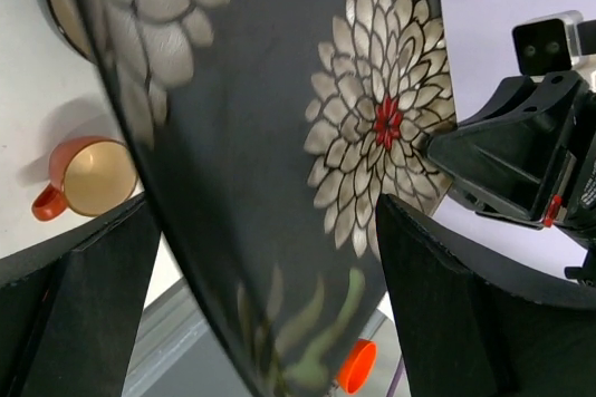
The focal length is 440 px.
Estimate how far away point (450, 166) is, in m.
0.25
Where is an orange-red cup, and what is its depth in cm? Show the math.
Position in the image: (355, 373)
Endpoints: (345, 391), (370, 341)
Size in pixels = √((370 - 345)² + (391 - 341)²) = 56 px
Real size ≈ 11.0 cm
Distance from the camera = focal length × real size / size in pixels = 440 × 11.0 / 56 = 86.4 cm
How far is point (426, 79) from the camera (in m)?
0.24
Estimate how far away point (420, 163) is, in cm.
24.5
